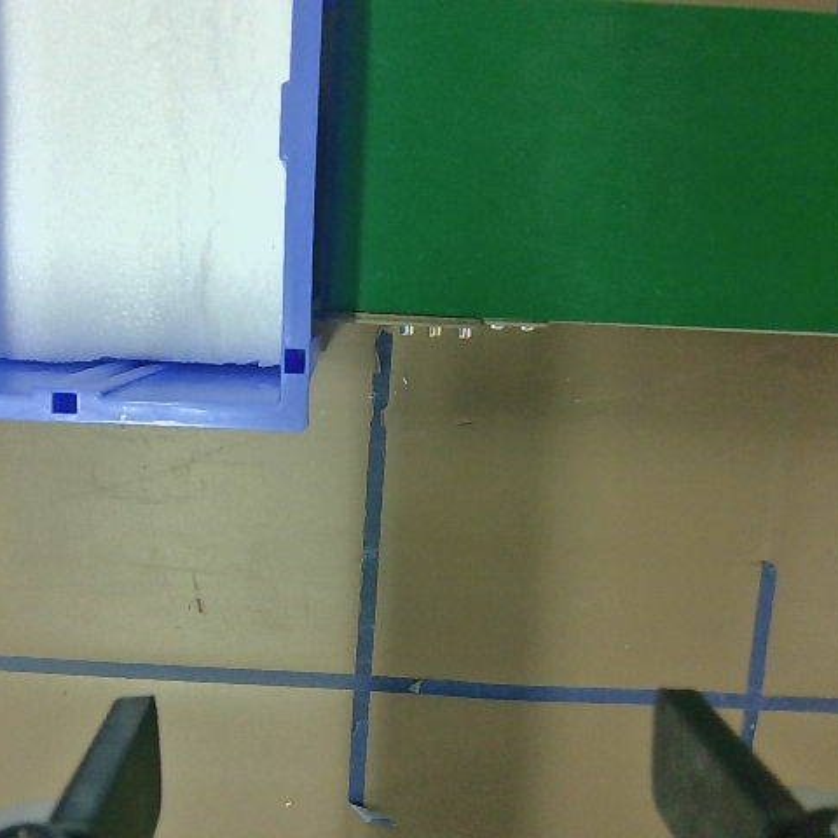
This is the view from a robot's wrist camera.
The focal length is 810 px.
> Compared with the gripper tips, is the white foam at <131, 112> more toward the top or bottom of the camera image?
Top
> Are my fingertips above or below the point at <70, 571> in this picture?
Below
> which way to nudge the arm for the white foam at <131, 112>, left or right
Left
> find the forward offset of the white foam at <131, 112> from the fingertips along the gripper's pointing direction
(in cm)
28.1 cm
